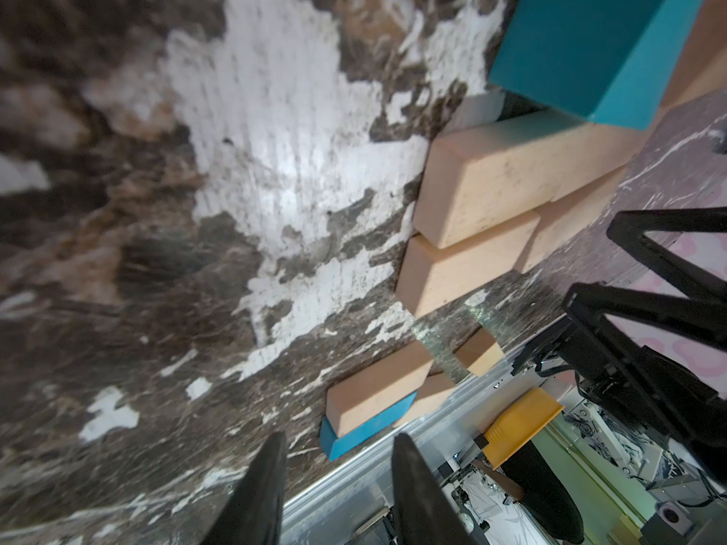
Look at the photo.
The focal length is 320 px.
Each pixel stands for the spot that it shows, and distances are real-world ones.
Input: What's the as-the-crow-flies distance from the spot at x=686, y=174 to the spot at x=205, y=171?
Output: 407 millimeters
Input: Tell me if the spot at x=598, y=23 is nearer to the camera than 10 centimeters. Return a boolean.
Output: true
